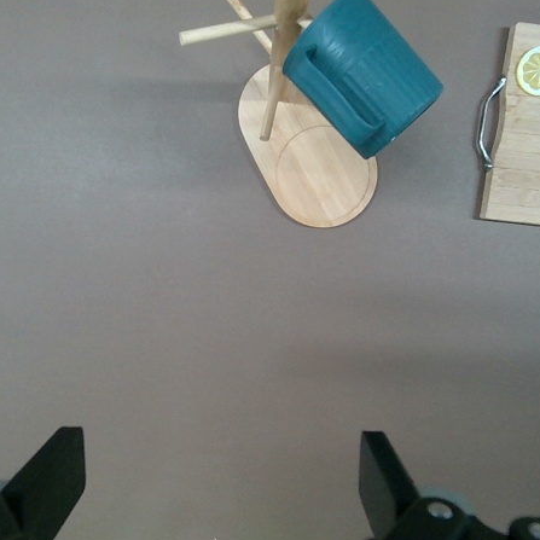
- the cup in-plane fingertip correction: Right by 68 mm, up by 181 mm
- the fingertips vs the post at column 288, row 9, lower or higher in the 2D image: Lower
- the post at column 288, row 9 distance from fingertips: 304 mm
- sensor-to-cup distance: 279 mm
